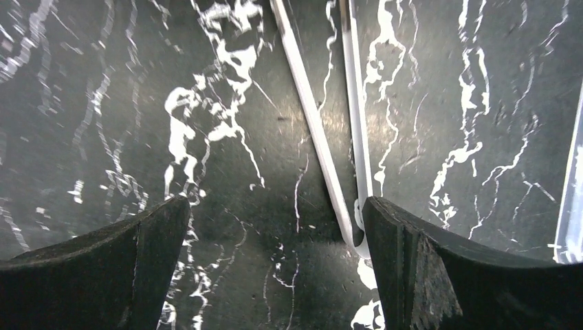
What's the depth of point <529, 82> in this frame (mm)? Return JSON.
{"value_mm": 197}
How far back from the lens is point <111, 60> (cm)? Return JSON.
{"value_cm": 20.9}
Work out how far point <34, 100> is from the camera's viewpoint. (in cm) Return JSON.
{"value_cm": 21.2}
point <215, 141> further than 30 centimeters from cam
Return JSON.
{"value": false}
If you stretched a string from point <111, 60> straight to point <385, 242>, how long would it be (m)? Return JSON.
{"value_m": 0.216}
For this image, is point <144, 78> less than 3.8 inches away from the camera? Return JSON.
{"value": false}
